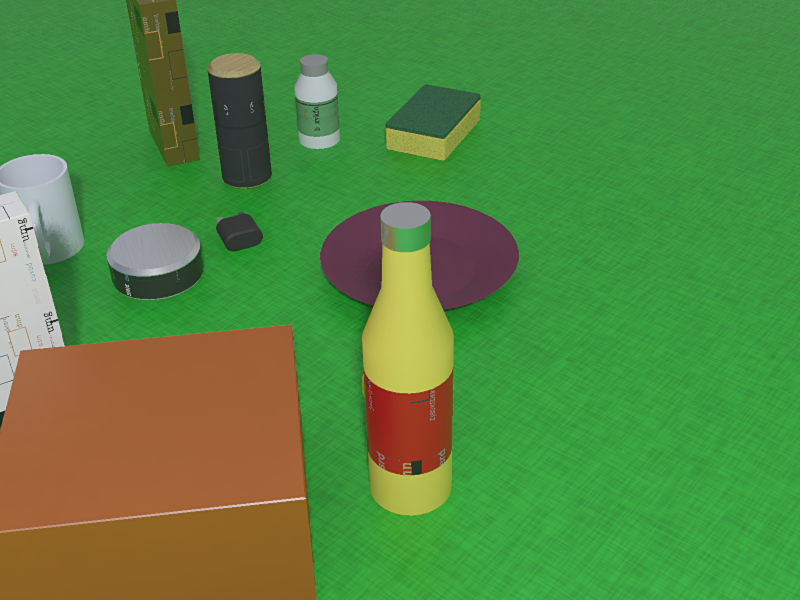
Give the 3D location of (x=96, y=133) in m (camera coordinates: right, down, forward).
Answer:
(-0.353, -0.194, 1.231)

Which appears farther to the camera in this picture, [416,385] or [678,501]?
[678,501]

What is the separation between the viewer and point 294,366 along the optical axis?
73.2 centimetres

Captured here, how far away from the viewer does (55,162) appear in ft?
3.33

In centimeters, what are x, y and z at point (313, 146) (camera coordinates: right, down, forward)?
(-9.7, -17.3, 118.9)

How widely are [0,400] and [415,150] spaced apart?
0.54 m

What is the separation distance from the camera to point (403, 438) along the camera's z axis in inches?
27.76

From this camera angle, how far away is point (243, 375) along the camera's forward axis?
0.72m

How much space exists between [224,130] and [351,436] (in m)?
0.41

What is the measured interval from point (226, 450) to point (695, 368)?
0.41 metres

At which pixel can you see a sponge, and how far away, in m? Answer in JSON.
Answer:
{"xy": [433, 122], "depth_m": 1.163}

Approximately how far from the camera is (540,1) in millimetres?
1538

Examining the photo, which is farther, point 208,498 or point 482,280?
point 482,280

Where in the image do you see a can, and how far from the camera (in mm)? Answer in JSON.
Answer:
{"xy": [240, 120], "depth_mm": 1068}

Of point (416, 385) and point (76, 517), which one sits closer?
point (76, 517)

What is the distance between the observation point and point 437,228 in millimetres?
1036

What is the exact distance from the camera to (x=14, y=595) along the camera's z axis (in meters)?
0.65

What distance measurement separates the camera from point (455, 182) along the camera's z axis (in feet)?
3.69

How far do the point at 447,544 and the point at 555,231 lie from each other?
16.22 inches
